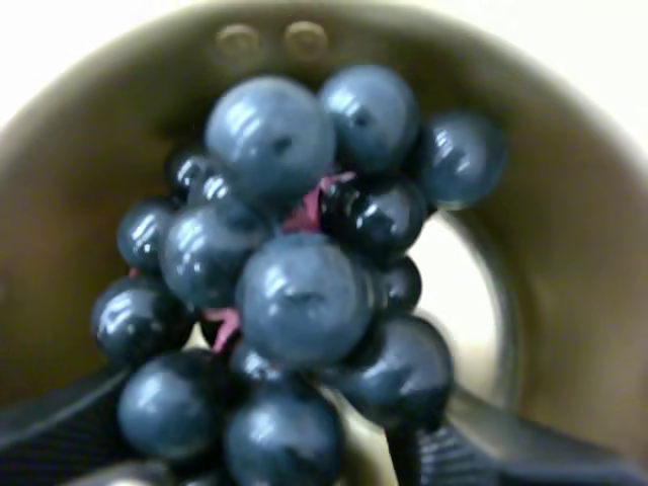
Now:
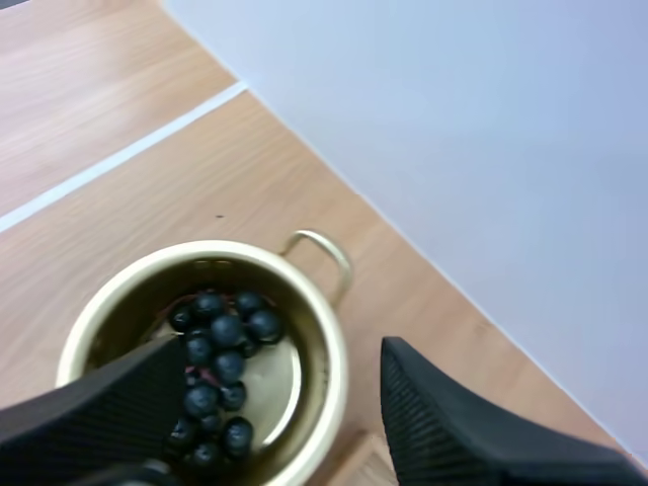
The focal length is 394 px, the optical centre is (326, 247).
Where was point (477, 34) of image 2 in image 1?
out of view
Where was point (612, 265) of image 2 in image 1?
out of view
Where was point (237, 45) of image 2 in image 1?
out of view
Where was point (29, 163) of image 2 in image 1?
out of view
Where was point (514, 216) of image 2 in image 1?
out of view
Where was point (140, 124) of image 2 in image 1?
out of view
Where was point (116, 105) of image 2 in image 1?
out of view
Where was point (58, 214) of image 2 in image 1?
out of view
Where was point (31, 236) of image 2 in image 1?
out of view
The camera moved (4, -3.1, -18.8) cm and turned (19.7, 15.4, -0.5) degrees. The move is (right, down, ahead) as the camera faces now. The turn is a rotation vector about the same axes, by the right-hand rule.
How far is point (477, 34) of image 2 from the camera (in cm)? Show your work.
In image 1: out of view, so can't triangulate
Estimated depth ≈ 20.1 cm
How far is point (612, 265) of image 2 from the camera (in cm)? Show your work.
In image 1: out of view, so can't triangulate
Estimated depth ≈ 22.8 cm
